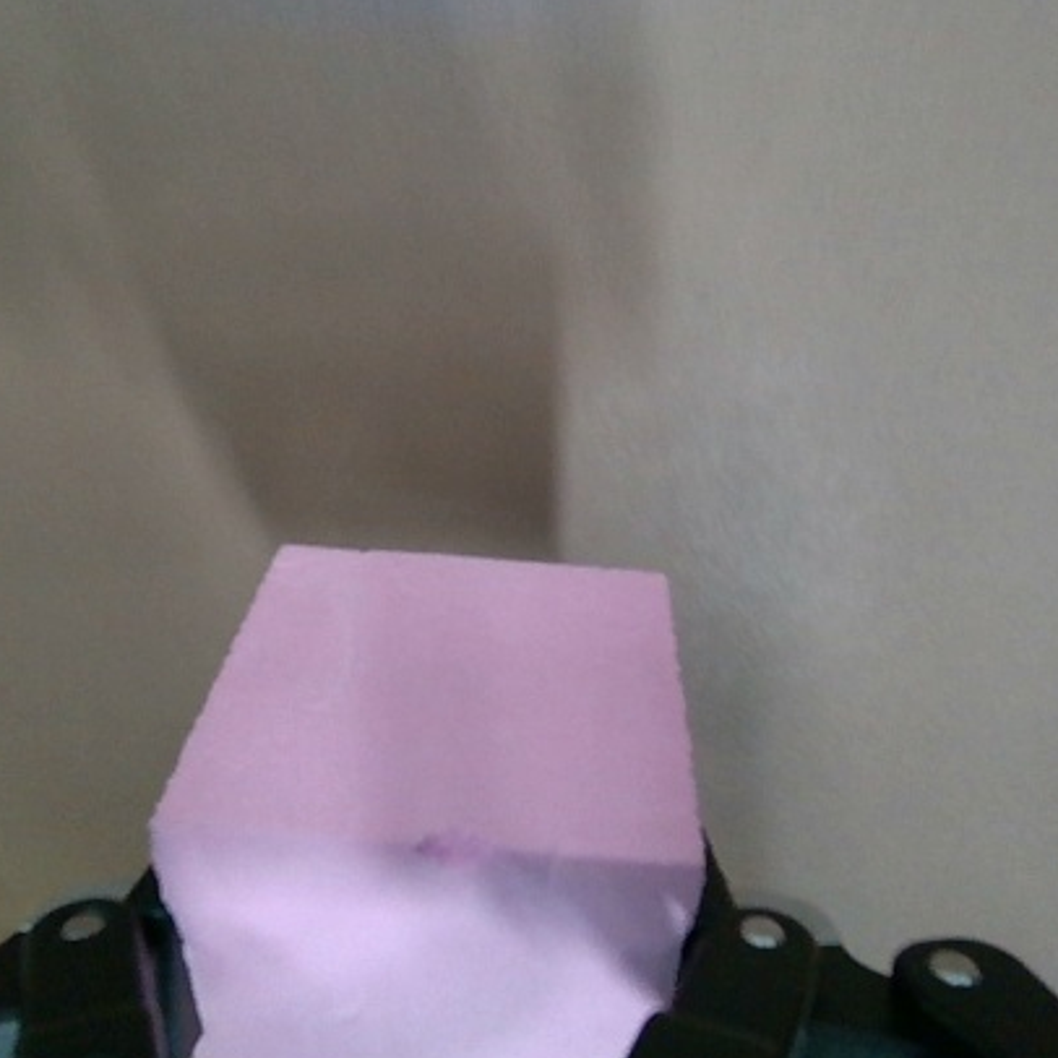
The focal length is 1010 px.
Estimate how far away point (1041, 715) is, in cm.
24.3
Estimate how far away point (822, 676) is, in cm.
24.1
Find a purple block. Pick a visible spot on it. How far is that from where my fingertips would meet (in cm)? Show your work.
Where the fingertips would meet: at (450, 862), depth: about 16.4 cm
Purple block: at (428, 832), depth: about 11.0 cm
Ahead = object depth - fingertip depth = 11.0 - 16.4 = -5.4 cm
Right of the fingertips: about 0.1 cm
Down from the fingertips: about -2.4 cm
Distance = sqrt(ahead^2 + right^2 + down^2) = sqrt((-5.4)^2 + 0.1^2 + (-2.4)^2) = 5.9 cm
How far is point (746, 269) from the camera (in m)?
0.203
